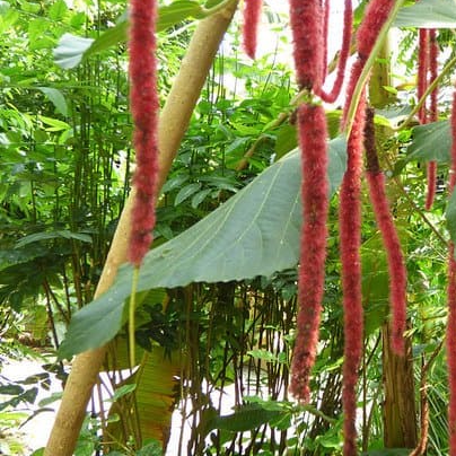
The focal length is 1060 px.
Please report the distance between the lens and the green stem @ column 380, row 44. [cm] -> 74.2cm
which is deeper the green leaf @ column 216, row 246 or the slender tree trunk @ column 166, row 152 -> the slender tree trunk
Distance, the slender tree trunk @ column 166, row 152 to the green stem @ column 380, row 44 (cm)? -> 40.7cm
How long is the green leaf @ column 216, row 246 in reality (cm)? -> 23.8cm
